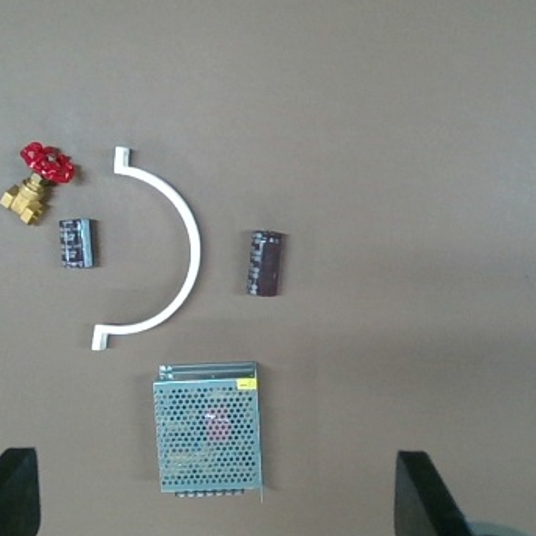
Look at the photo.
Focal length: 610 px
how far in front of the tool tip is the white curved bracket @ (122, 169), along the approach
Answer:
41.9 centimeters
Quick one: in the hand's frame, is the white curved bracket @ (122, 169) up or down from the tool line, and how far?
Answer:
Up 10.7 centimeters
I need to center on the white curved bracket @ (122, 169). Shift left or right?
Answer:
Left
